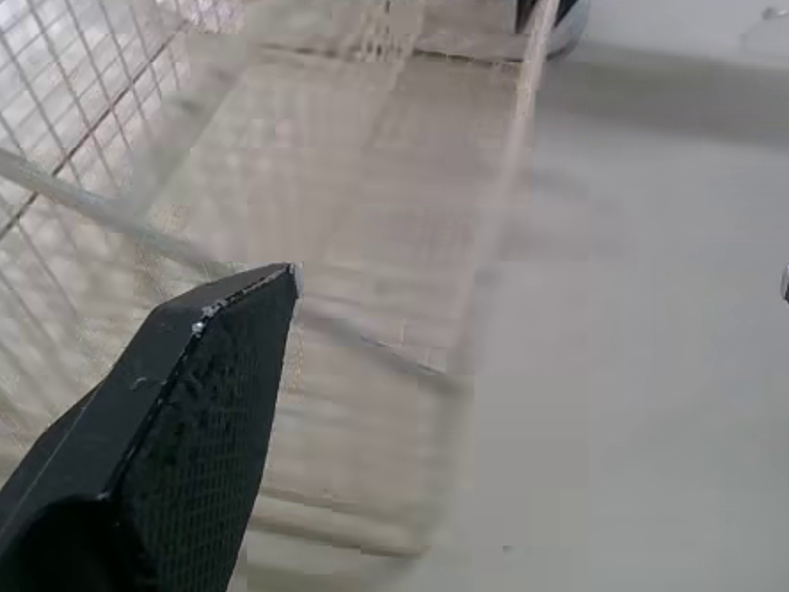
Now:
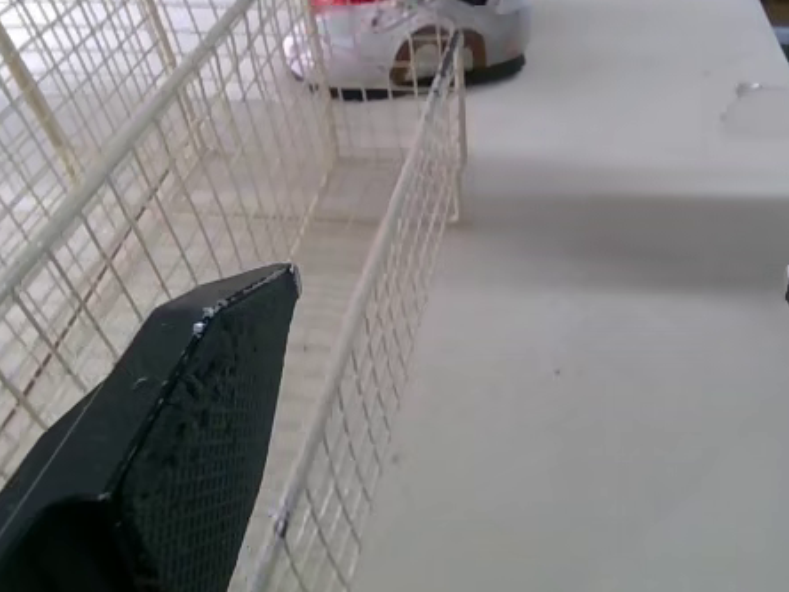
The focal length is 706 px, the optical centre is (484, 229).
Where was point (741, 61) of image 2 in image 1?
out of view
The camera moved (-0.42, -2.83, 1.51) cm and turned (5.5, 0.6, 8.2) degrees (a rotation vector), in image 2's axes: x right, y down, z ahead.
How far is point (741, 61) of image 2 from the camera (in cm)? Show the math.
Same point in image 1: out of view, so can't triangulate
Depth by eye ≈ 45.0 cm
